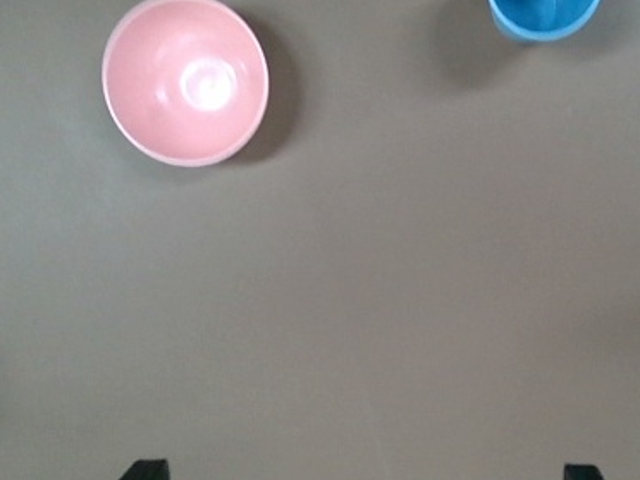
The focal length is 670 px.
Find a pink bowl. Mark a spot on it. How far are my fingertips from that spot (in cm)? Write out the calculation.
Where the fingertips would meet: at (373, 479), depth ≈ 16.4 cm
Pink bowl: at (184, 69), depth ≈ 57.3 cm
Ahead = object depth − fingertip depth = 57.3 − 16.4 = 40.9 cm
Right of the fingertips ≈ -19.0 cm
Down from the fingertips ≈ -20.4 cm
Straight-line distance = √(ahead² + right² + down²) = √(40.9² + (-19.0)² + (-20.4)²) = 49.5 cm
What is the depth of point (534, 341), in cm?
61.3
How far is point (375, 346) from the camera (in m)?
0.617
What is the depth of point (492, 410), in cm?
62.3
